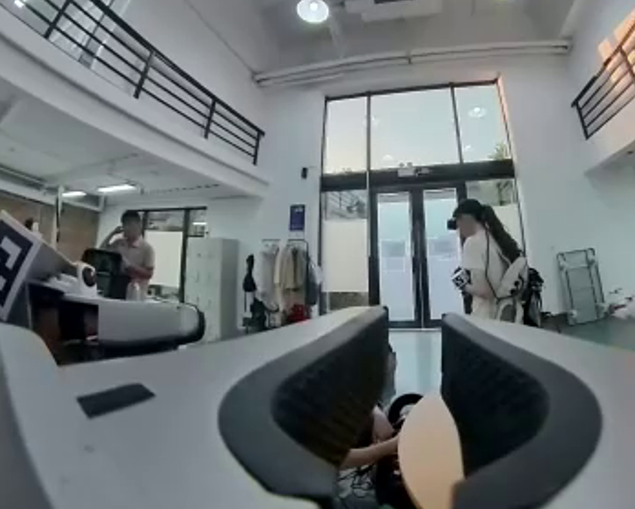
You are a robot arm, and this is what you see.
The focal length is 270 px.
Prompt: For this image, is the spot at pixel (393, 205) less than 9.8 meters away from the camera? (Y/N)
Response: Y

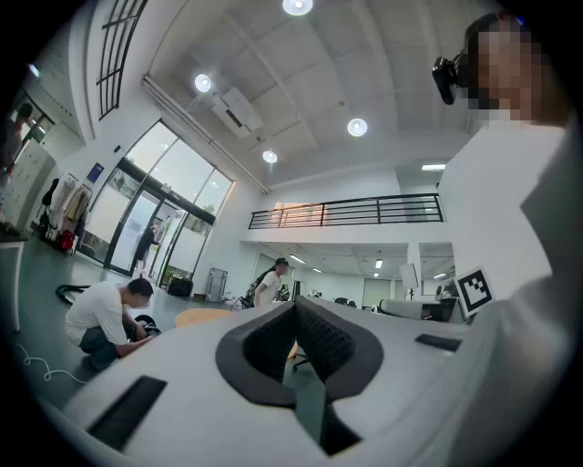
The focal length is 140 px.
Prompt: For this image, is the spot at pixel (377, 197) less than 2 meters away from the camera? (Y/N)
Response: N

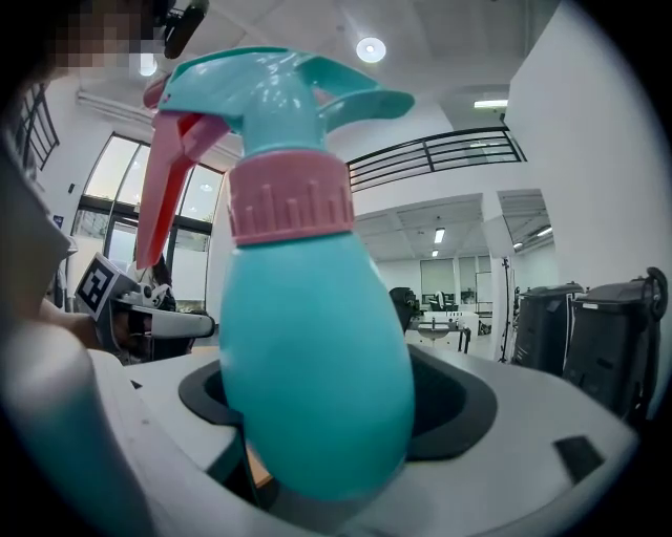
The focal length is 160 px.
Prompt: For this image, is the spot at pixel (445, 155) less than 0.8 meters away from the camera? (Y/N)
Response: N

